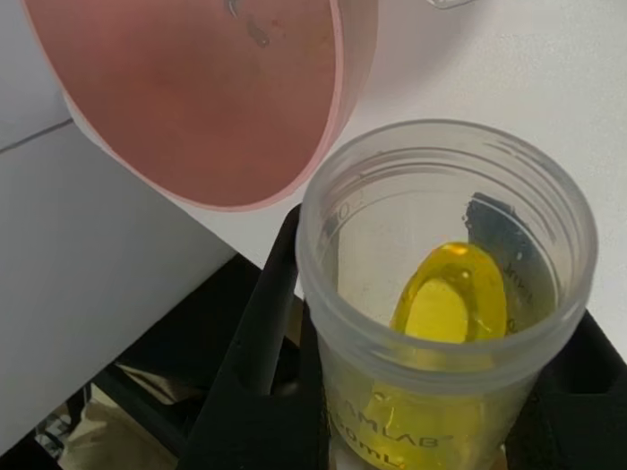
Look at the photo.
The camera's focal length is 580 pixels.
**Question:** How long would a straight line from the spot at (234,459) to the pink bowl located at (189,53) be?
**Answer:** 239 mm

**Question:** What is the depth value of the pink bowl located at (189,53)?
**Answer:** 275 mm

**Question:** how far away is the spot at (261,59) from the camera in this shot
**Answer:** 270 mm

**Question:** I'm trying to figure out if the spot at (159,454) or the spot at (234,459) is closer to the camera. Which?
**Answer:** the spot at (234,459)

